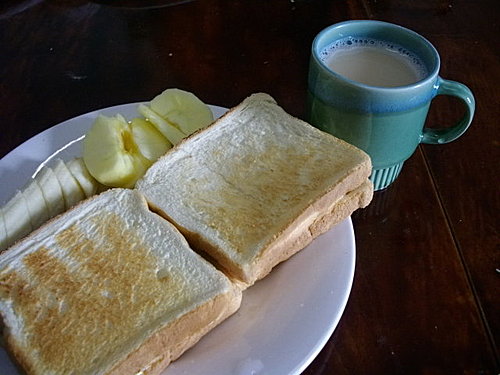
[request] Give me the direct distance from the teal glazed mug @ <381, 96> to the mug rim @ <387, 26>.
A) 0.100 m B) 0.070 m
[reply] B
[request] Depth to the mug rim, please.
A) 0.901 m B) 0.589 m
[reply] B
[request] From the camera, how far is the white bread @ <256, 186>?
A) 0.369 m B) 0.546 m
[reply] B
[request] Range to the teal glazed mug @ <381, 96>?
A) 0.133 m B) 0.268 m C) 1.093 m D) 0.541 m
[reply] D
